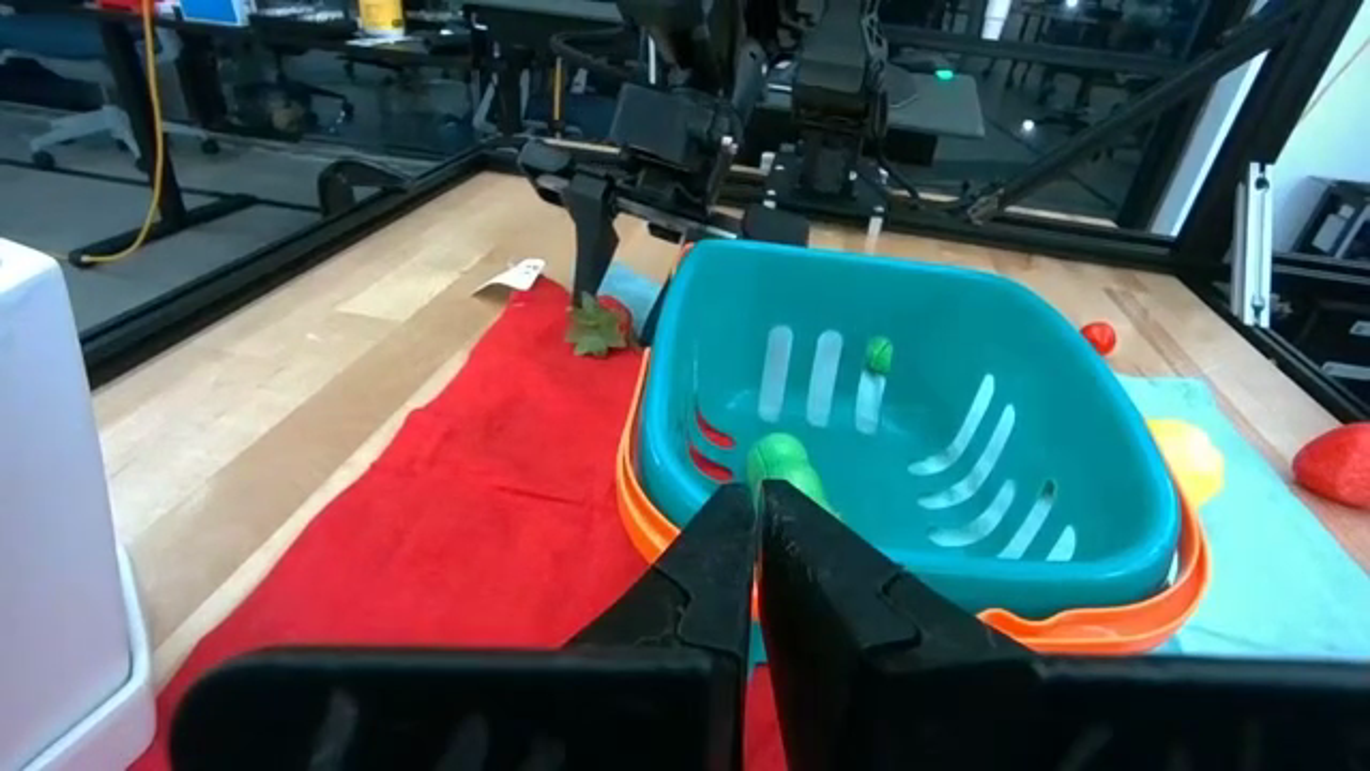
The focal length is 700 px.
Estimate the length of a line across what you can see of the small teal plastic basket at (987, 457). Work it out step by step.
Actual size ≈ 15.9 cm
Edge pixels: (653, 346), (1175, 499)
Apparent size = √((1175 - 653)² + (499 - 346)²) = 544 px
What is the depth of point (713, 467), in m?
0.331
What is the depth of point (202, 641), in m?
0.222
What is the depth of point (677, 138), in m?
0.366
